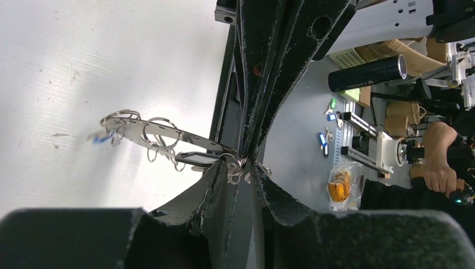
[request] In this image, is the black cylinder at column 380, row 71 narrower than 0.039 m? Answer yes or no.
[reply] No.
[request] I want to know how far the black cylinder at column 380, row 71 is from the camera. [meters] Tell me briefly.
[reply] 0.691 m or so.
